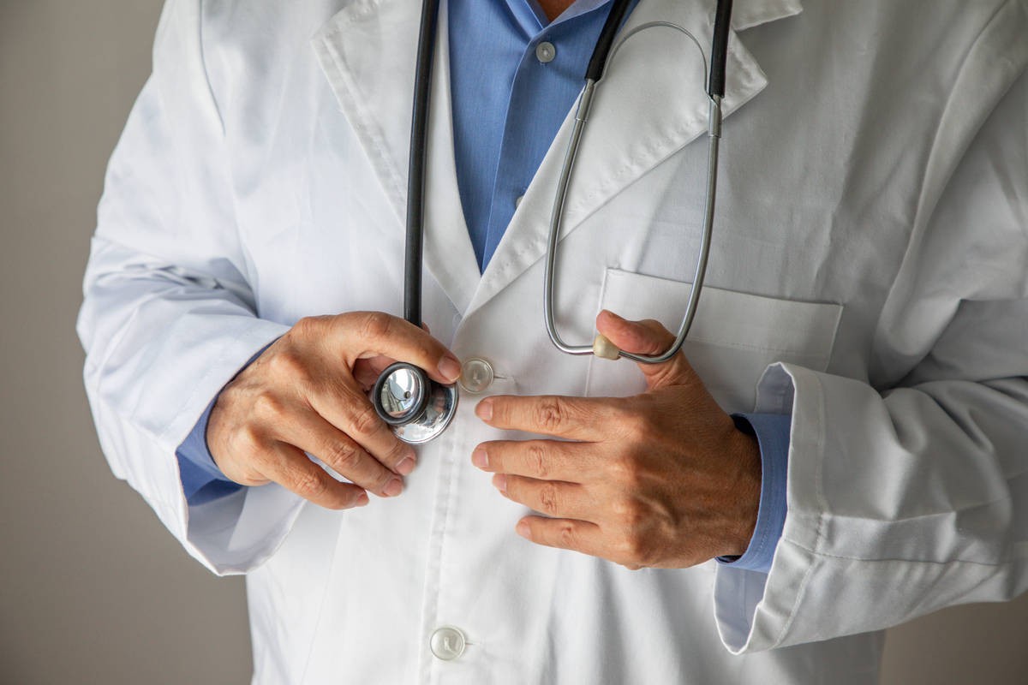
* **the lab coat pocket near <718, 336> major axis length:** 15.5 cm.
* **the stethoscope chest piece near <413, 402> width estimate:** 5.0 cm.
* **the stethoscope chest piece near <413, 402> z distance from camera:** 69.6 cm.
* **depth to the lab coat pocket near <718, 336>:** 75.0 cm.
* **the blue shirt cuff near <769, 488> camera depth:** 71.8 cm.
